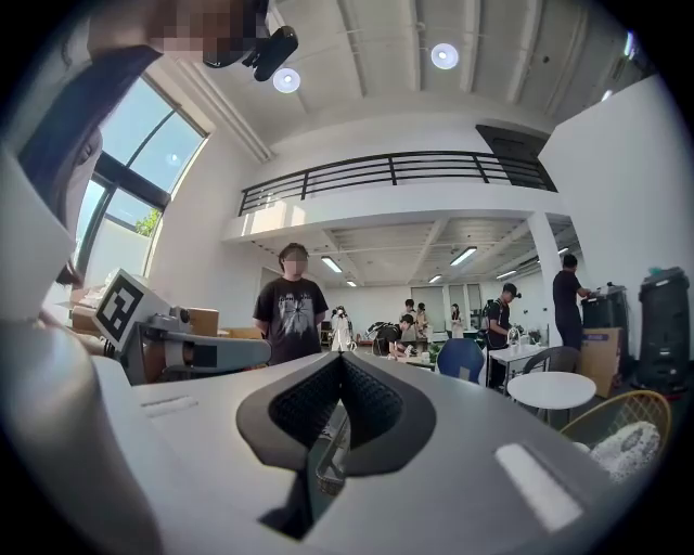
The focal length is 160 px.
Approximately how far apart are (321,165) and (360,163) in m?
0.805

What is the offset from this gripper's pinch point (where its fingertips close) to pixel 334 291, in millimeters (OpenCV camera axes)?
(-410, 566, 5888)

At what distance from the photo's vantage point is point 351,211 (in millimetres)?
2167

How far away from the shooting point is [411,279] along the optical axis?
560.5cm

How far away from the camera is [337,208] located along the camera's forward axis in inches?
88.34

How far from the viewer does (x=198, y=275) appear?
2.315 meters

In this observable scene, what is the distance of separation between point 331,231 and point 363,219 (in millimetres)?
986

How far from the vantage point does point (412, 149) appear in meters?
2.407

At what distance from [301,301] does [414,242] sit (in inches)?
116.41

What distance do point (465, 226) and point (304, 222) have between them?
285.1 centimetres

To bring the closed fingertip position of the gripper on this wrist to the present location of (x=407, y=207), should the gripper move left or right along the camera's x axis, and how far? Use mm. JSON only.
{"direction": "right", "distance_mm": 804}

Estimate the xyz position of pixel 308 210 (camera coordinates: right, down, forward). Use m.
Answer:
(-0.569, -0.970, 2.378)

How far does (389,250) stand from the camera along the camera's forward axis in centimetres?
388.2

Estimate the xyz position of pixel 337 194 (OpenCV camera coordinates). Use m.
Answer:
(-0.120, -1.192, 2.304)

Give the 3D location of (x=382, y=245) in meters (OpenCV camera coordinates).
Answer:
(0.809, -0.641, 3.566)

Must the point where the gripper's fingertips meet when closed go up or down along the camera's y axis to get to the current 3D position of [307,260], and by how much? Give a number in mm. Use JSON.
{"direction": "up", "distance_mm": 166}

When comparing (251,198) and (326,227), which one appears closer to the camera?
(326,227)

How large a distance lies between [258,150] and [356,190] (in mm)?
2928

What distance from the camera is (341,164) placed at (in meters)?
2.661

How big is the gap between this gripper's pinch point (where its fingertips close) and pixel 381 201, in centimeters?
229.2

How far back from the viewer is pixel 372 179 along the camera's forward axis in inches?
95.42

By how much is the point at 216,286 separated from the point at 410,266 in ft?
16.276

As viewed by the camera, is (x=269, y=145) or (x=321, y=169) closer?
(x=321, y=169)

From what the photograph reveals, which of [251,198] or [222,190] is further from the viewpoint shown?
[251,198]

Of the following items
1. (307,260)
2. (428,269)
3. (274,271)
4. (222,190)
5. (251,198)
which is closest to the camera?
(307,260)

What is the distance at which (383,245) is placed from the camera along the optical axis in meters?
3.565

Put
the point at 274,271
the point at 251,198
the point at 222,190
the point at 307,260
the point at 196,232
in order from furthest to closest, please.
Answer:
1. the point at 274,271
2. the point at 251,198
3. the point at 222,190
4. the point at 196,232
5. the point at 307,260
